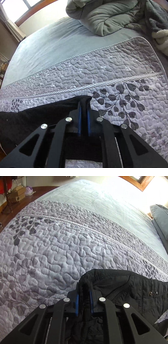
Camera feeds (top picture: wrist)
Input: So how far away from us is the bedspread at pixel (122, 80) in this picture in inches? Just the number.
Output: 9.3
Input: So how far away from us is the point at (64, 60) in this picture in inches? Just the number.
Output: 14.4
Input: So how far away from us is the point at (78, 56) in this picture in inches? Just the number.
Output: 13.4
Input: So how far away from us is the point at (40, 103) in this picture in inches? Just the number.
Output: 12.3
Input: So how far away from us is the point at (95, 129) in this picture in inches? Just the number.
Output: 2.6
